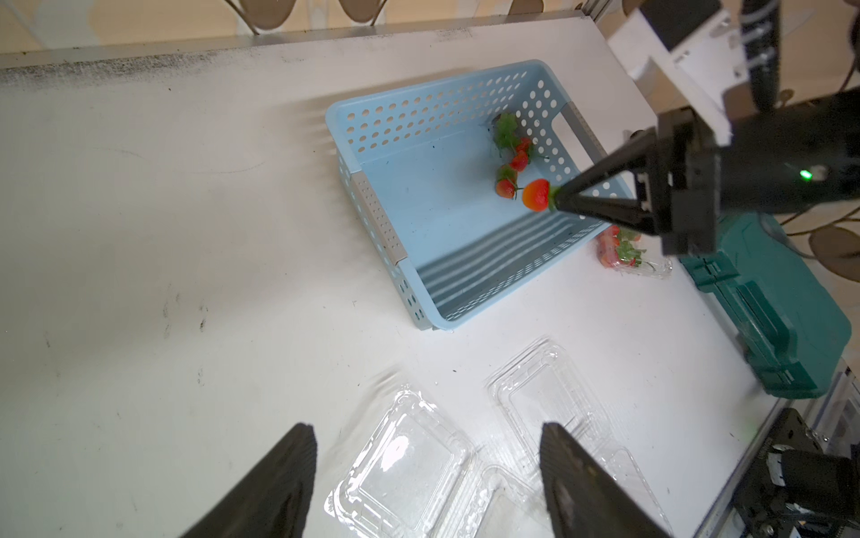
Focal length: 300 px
| gripper advance to level with the blue basket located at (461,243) | 27 centimeters |
| gripper centering move for the strawberry located at (521,161) | 13 centimeters to the right, 2 centimeters up |
| the blue basket left or right of hand | right |
